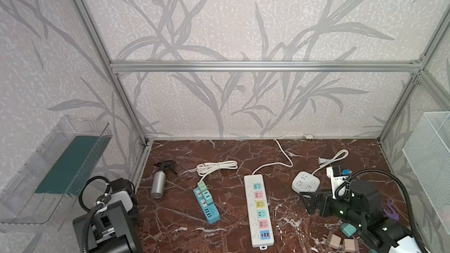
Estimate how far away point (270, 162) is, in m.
1.157
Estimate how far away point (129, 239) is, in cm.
49.7
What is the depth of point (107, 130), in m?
0.782
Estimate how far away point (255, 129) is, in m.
1.254
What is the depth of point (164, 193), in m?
1.040
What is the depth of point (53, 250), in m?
0.727
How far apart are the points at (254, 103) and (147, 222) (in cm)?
67.3
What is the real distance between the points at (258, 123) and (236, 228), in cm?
52.9
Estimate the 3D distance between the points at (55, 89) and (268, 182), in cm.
79.6
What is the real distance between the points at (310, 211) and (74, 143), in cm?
75.5
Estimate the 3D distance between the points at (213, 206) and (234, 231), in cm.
12.7
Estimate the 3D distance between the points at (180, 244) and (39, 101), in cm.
60.9
